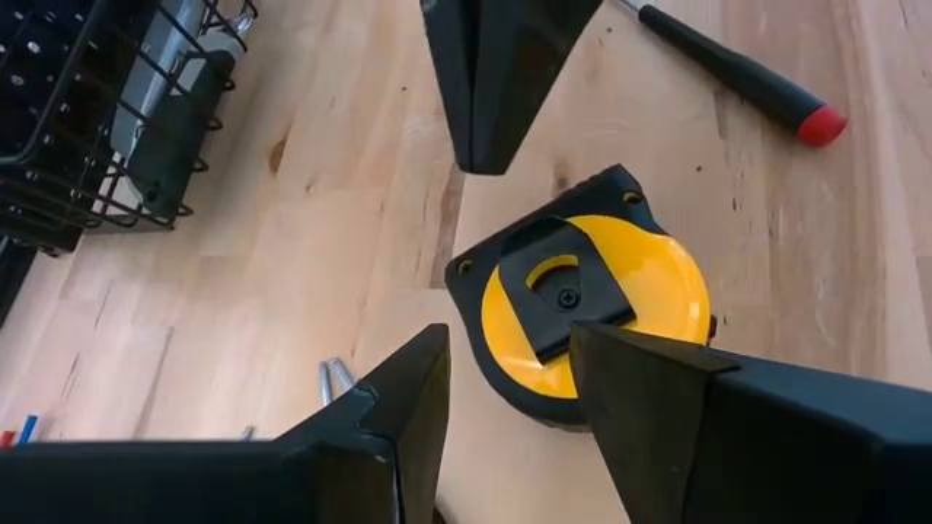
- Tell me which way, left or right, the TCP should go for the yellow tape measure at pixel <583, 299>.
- Looks like right.
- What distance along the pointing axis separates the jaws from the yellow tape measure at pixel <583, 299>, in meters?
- I'd say 0.03 meters.
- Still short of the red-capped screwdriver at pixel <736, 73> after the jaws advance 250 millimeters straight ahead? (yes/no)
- No
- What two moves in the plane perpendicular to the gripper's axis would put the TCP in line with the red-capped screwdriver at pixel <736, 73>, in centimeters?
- Move 10 centimeters to the right and 6 centimeters up.
